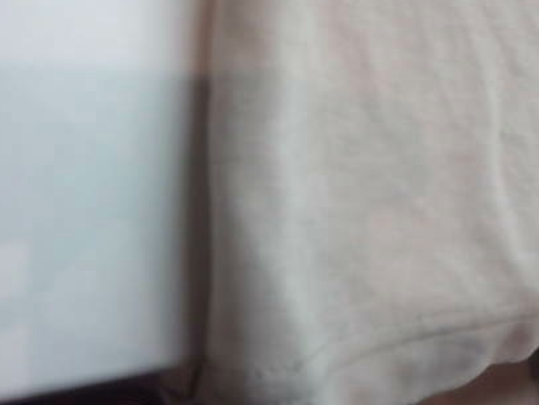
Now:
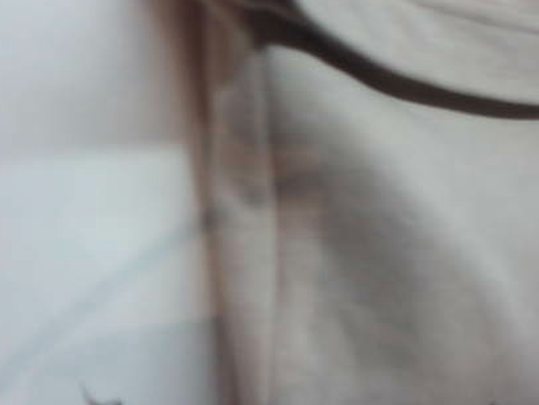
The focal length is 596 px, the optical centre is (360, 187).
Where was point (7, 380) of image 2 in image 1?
out of view
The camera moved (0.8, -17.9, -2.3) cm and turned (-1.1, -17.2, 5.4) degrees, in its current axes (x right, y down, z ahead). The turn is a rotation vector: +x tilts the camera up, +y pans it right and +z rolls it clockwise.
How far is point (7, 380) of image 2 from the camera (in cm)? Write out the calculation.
Match in image 1: out of view, so can't triangulate
Depth by eye ~ 11.0 cm
